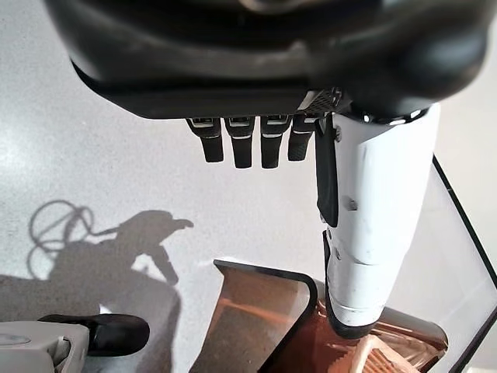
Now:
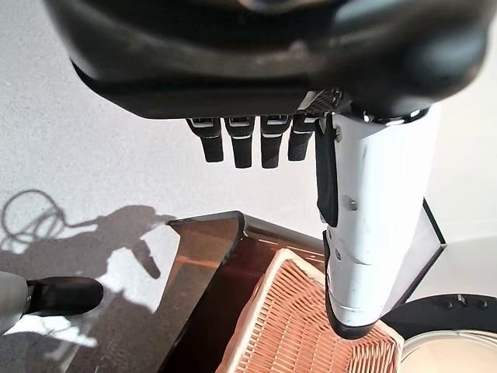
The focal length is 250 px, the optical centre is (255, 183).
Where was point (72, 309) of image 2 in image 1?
[122, 350]
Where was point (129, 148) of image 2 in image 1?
[182, 185]
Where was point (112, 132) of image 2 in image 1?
[169, 169]
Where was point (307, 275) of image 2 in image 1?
[392, 365]
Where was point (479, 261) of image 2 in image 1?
out of view
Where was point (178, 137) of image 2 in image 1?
[227, 174]
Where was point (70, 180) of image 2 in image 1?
[128, 215]
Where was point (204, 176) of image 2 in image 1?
[250, 214]
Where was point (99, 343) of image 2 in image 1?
out of view
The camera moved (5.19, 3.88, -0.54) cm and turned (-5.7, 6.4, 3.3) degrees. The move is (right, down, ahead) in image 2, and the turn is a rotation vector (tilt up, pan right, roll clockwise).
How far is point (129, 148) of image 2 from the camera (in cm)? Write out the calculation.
Same point in image 1: (182, 185)
Lens distortion: small
Without the rotation = (182, 185) rotated by (5.7, -6.4, -3.3) degrees = (150, 165)
Shift in x = 150 − 129 = 21 px
Pixels from centre = 150 − 255 = -105 px
Depth = (focal length × move right − pixels from centre × move ahead) ÷ shift = (250 × 5.19 − (-105) × (-0.54)) ÷ 21 = (1297.5 − 56.7) ÷ 21 = 1240.8 ÷ 21 = 59.1 cm
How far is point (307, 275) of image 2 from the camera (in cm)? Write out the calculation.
Same point in image 1: (392, 365)
Lens distortion: small
Without the rotation = (392, 365) rotated by (5.7, -6.4, -3.3) degrees = (359, 315)
Shift in x = 359 − 307 = 52 px
Pixels from centre = 359 − 255 = 104 px
Depth = (focal length × move right − pixels from centre × move ahead) ÷ shift = (250 × 5.19 − 104 × (-0.54)) ÷ 52 = (1297.5 − (-56.16)) ÷ 52 = 1353.66 ÷ 52 = 26.0 cm
